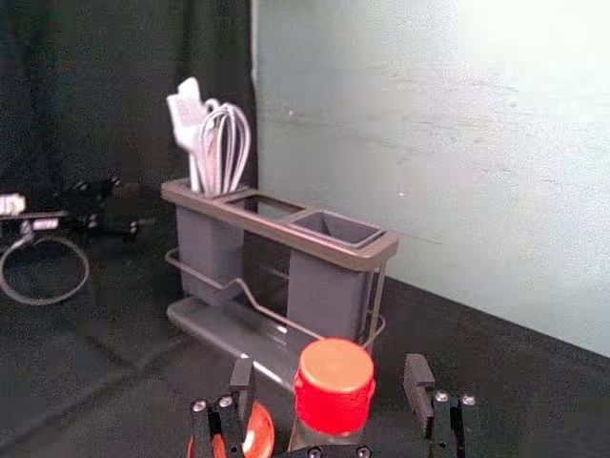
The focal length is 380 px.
### does the spot at (335, 385) exceed 5.8 centimetres in distance from the camera
(yes/no)
yes

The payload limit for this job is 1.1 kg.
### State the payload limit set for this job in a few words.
1.1 kg

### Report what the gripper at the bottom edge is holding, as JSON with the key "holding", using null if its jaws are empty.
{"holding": null}

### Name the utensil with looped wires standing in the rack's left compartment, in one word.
Whisk

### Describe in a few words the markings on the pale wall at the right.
Faint scuffs and small specks

